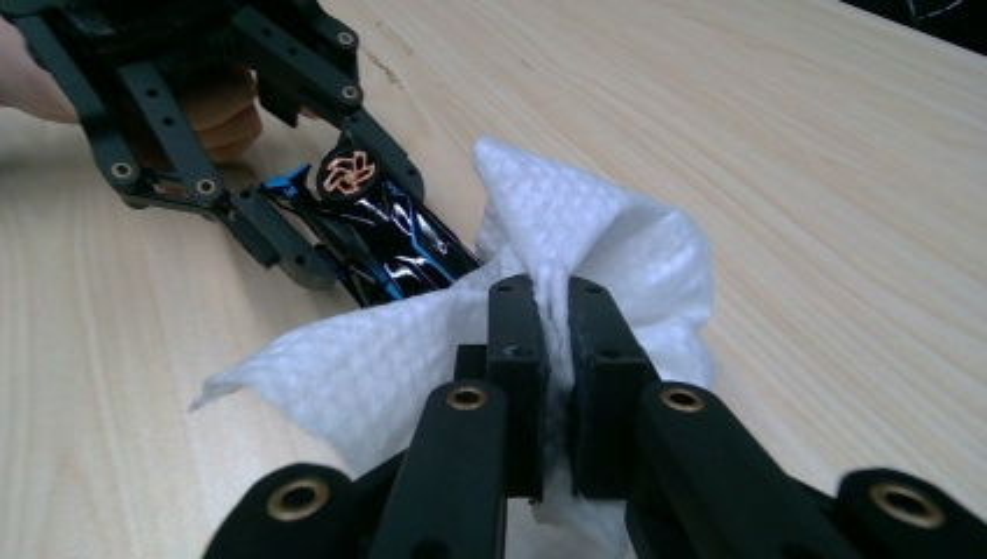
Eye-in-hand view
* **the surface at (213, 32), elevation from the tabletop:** 8.6 centimetres
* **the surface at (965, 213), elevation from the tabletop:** 0.0 centimetres
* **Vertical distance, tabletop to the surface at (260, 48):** 8.2 centimetres
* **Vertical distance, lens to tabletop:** 16.5 centimetres
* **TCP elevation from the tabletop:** 7.4 centimetres
